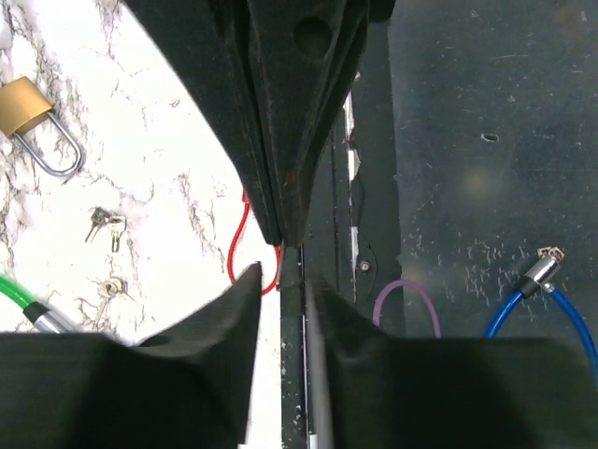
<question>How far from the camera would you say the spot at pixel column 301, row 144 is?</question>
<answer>0.096 metres.</answer>
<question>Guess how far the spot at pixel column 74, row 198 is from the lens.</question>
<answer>0.410 metres.</answer>
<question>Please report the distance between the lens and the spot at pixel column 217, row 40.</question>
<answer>0.075 metres.</answer>
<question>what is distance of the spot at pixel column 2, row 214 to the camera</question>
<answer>0.398 metres.</answer>
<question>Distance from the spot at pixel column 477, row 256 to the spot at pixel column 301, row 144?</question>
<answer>0.444 metres.</answer>
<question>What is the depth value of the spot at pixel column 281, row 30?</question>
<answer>0.072 metres.</answer>
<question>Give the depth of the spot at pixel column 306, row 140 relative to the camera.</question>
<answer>0.096 metres.</answer>
